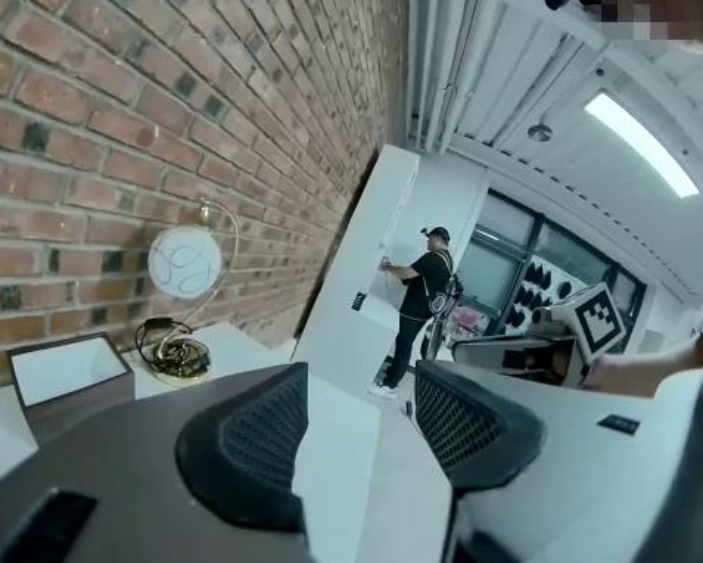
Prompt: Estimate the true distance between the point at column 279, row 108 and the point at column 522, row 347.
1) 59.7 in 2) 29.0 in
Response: 2

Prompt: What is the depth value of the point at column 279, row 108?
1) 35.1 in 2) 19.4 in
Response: 2

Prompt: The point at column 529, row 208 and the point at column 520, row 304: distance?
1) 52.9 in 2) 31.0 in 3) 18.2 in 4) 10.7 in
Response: 1

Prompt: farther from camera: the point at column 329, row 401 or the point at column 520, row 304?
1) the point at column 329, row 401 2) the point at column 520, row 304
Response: 2

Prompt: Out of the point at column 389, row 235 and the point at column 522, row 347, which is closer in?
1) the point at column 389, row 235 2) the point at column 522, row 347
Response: 2

